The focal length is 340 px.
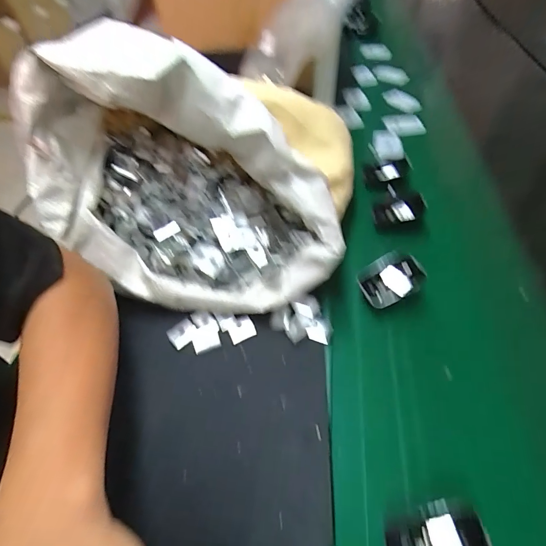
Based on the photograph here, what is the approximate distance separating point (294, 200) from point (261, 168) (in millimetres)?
51

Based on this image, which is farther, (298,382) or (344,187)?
(344,187)

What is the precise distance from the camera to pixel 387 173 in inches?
21.25

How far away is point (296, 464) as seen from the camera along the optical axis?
0.942 ft

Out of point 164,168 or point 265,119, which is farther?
point 164,168

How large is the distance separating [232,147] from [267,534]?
1.150 feet

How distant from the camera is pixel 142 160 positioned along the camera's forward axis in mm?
438

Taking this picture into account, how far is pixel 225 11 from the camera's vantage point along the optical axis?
31.14 inches

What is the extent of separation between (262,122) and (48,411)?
0.994 ft

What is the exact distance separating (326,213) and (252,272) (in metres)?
0.10

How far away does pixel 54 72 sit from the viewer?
12.62 inches

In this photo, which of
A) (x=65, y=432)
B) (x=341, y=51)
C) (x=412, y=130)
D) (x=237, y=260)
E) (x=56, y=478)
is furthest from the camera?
(x=341, y=51)

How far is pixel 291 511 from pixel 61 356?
0.713 feet

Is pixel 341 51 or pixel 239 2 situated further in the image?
pixel 341 51

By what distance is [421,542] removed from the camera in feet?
0.81

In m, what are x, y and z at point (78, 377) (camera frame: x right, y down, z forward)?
(-0.147, 0.079, 0.255)

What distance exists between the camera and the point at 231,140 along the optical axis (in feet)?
1.14

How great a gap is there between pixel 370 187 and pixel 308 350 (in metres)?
0.30

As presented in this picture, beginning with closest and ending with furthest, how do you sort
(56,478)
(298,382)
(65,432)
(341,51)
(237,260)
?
(56,478) < (65,432) < (298,382) < (237,260) < (341,51)

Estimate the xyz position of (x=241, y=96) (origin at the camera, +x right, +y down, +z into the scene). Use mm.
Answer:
(-31, -176, 339)

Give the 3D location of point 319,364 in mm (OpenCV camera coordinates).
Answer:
(48, 93, 344)

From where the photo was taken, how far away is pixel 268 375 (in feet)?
1.11

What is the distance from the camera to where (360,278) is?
0.41 m
